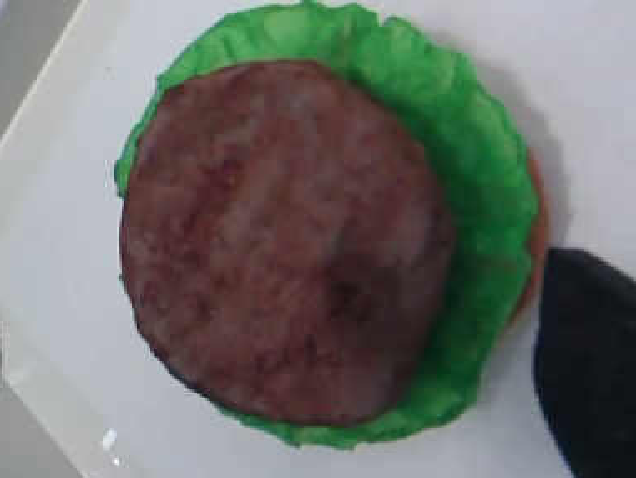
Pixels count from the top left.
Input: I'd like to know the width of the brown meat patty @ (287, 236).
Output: About 84 millimeters.
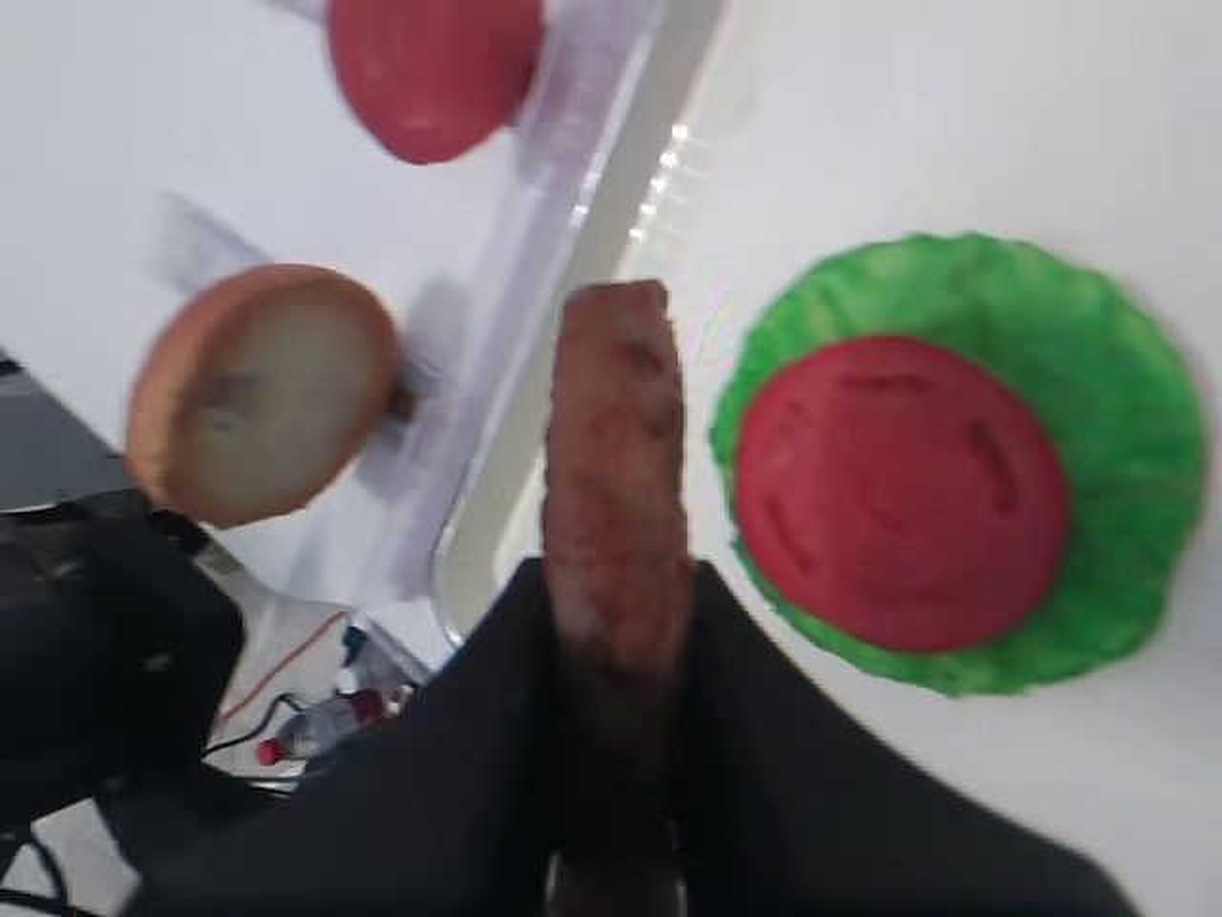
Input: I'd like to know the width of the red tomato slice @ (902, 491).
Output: About 84 millimeters.
